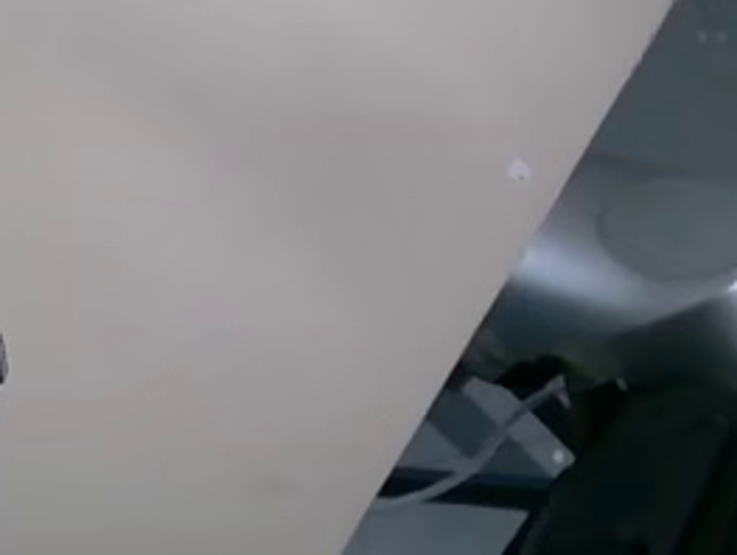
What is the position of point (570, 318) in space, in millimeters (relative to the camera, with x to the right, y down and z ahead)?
(73, 15, 408)

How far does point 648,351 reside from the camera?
0.406m

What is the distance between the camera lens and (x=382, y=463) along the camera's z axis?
6.79 inches

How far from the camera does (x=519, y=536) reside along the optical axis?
41.7 cm

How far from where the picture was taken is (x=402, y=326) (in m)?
0.182

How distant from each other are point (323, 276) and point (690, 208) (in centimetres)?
26.9

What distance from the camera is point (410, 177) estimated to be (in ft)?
0.634

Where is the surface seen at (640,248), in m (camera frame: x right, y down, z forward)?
(0.097, -0.011, 0.405)

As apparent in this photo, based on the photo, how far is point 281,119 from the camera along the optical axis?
0.182m

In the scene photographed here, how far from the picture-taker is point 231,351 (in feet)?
0.533

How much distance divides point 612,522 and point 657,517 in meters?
0.018

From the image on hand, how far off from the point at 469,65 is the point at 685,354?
22.4 cm

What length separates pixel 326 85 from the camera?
0.621 feet

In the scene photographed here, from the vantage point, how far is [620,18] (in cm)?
23.9

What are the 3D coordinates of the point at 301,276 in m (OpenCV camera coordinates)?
(-0.011, 0.000, 0.174)
